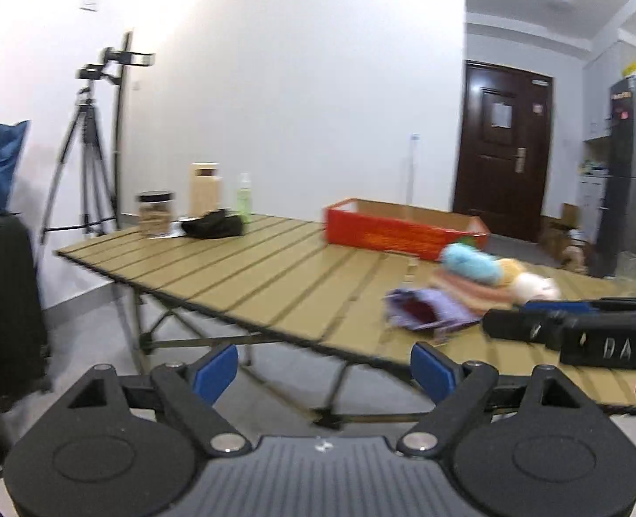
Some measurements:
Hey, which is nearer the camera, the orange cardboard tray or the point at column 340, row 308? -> The point at column 340, row 308.
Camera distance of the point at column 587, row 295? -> 19.2 inches.
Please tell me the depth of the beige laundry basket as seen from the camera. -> I can't answer that: there isn't a beige laundry basket in the photo.
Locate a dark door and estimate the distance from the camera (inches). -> column 502, row 151, 130.5 inches
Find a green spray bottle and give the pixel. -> column 243, row 197
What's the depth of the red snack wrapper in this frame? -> No red snack wrapper in view, so I can't say.
